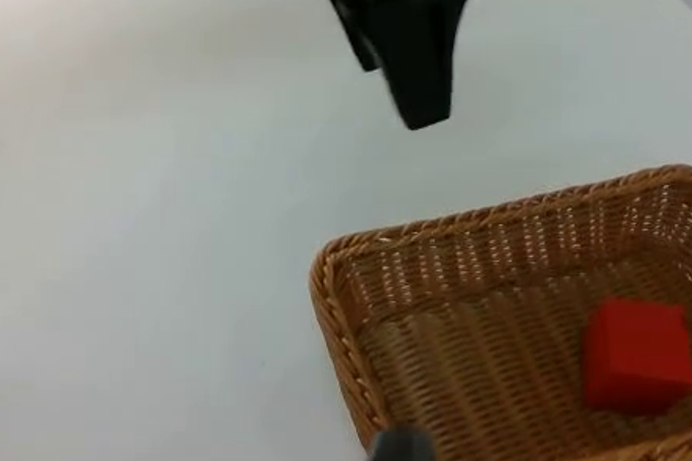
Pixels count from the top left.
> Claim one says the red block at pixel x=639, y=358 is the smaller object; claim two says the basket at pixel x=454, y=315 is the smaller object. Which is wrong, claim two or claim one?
claim two
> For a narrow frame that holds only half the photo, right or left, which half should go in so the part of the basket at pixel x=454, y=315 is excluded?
left
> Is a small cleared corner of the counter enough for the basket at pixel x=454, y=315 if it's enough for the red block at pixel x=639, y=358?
no
